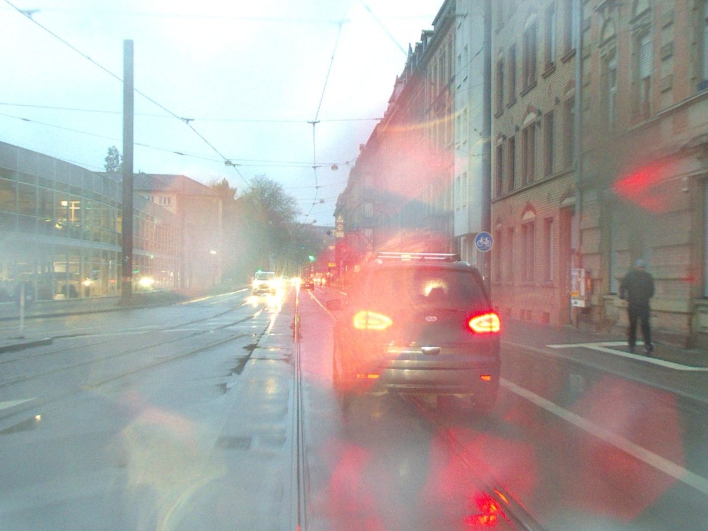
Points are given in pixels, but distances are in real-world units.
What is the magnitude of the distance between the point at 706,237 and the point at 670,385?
6.24m

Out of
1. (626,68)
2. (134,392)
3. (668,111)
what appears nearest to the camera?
(134,392)

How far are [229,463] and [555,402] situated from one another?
5.26 metres

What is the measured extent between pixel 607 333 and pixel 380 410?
14886 millimetres

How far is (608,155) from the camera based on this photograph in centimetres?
2429

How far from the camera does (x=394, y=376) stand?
9.54m

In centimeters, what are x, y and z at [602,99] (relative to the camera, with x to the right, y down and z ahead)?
(674, -430, 2471)

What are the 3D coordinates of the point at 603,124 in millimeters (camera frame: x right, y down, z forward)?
(6725, -3636, 24626)

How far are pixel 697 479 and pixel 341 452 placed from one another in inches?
140

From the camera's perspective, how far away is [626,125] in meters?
22.9

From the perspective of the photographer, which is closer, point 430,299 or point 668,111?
point 430,299

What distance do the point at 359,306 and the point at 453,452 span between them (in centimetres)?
176

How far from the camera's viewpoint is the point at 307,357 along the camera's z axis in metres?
9.52

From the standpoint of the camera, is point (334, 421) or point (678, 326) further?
point (678, 326)

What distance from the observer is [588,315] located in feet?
84.3

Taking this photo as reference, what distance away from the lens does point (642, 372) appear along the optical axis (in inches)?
568

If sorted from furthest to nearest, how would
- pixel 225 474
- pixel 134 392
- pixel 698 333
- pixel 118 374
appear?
pixel 698 333 → pixel 118 374 → pixel 134 392 → pixel 225 474

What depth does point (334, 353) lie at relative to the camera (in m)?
9.48

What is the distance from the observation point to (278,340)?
31.2 ft

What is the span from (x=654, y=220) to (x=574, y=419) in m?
13.3

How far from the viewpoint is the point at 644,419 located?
58.4 ft

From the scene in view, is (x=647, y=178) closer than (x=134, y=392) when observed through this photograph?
No

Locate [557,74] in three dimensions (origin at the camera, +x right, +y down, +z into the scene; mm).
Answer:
(6486, -5791, 29113)
